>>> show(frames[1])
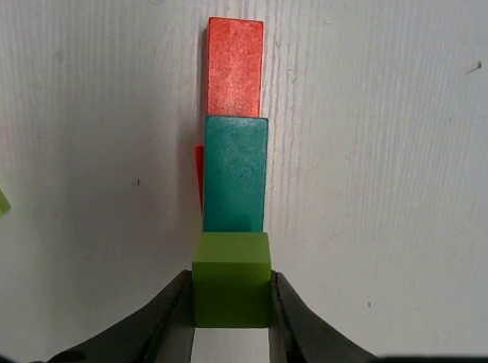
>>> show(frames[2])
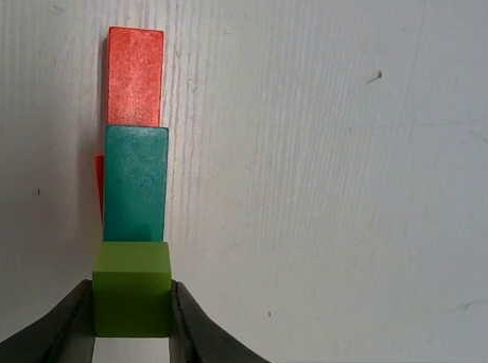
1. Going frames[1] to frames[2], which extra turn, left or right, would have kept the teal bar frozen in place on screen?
left
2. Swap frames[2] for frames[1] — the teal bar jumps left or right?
right
